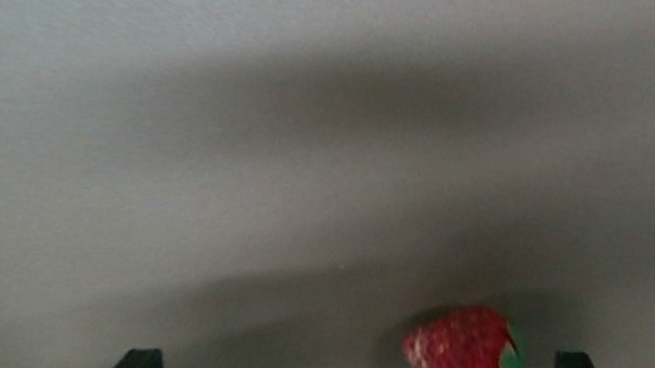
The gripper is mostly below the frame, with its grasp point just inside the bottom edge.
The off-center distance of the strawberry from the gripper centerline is 2.9 cm to the right.
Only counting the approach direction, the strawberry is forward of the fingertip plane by 3.7 cm.
